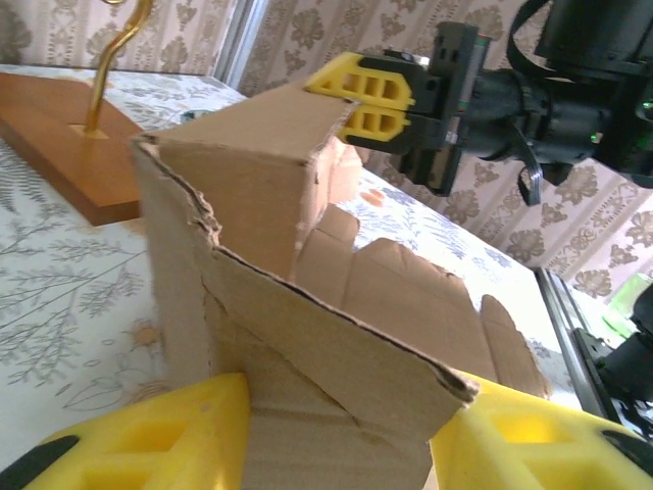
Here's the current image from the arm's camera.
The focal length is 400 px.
the standing cardboard @ (306, 347) depth estimate (cm):
7.9
estimated 3D distance, the standing cardboard @ (306, 347) to the surface at (177, 218) (cm):
4.2
the surface at (58, 313) camera depth (cm):
21.9
farther target (the surface at (308, 80), the surface at (177, 218)):
surface at (308, 80)
direct distance the surface at (301, 110)–the surface at (133, 393) (cm):
16.3
the surface at (269, 335) depth from viewpoint (cm):
8.1
more remote of the surface at (133, 393) and the surface at (95, 82):
surface at (95, 82)
